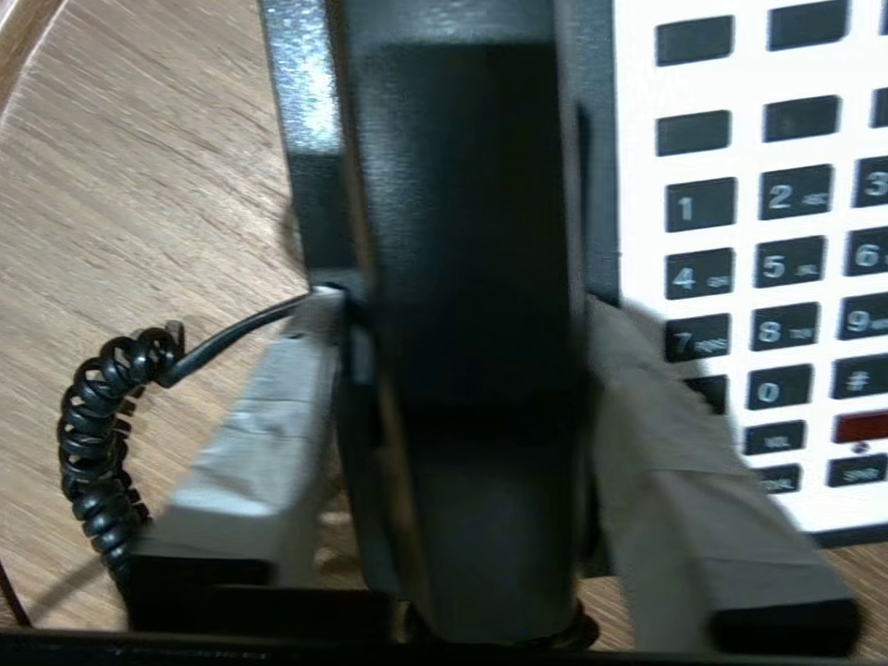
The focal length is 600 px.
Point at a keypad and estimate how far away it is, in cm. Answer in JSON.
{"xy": [785, 267], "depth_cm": 13.3}
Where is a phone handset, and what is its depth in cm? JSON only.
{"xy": [467, 305], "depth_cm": 11.1}
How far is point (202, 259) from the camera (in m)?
0.184
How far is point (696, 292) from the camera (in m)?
0.136
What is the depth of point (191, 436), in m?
0.193
